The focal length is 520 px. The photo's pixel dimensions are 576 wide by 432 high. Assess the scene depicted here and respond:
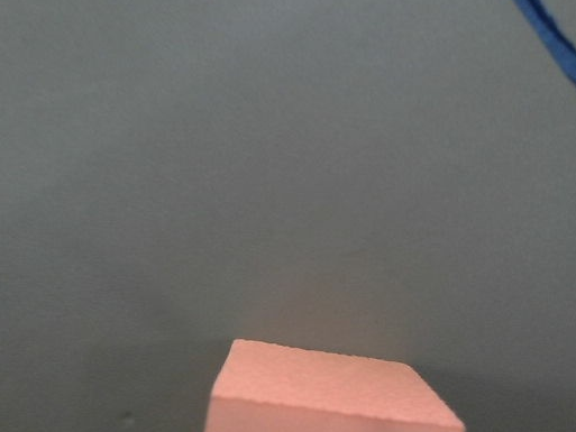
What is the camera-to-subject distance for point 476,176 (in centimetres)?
17.7

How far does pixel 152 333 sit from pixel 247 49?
0.328 feet

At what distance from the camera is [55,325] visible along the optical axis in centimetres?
17.5

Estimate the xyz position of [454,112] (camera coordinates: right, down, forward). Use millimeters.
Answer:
(57, -36, 178)

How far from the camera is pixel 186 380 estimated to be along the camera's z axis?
0.174m

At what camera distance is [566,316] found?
0.176m

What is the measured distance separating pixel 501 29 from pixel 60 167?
6.16 inches

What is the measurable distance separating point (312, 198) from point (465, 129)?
58mm

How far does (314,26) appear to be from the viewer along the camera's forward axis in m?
0.178

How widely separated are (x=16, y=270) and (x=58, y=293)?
16 millimetres

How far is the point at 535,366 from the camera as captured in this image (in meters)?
0.175

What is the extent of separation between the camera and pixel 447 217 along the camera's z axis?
0.177 metres

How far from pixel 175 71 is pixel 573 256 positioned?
5.90 inches

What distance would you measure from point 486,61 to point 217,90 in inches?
3.67

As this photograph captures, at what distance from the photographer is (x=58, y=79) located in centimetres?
17.6

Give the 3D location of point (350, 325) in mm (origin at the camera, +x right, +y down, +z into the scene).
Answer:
(21, 37, 175)

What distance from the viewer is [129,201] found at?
0.576 ft

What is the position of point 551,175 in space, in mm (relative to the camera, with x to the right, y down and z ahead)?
(92, -14, 177)
